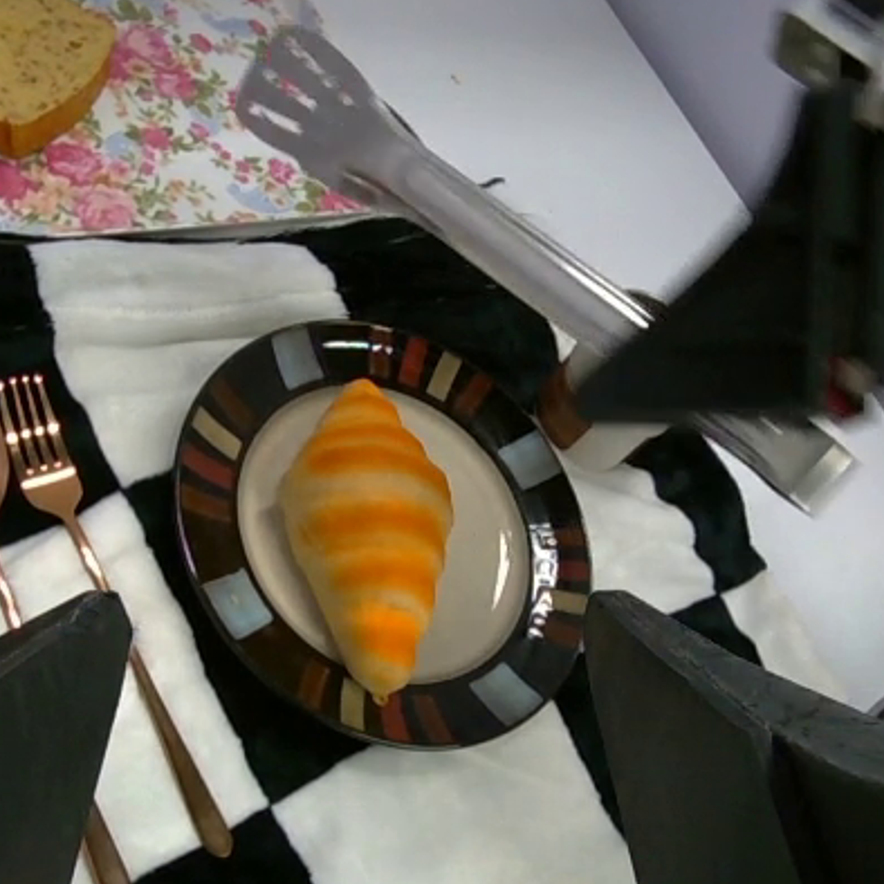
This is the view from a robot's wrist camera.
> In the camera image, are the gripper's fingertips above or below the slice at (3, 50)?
Below
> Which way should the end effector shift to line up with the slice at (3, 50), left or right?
Left
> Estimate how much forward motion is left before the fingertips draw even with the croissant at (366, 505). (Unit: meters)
0.158 meters
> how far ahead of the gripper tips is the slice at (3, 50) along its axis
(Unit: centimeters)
37.3 centimeters
